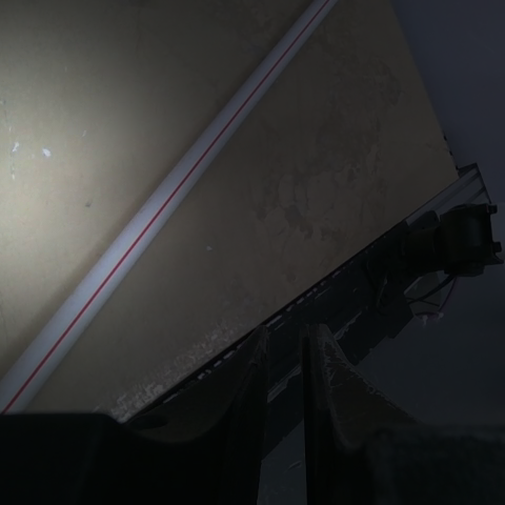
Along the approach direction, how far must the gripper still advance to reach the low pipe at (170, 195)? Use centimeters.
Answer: 25.2 cm
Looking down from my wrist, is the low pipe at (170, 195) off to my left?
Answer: Yes
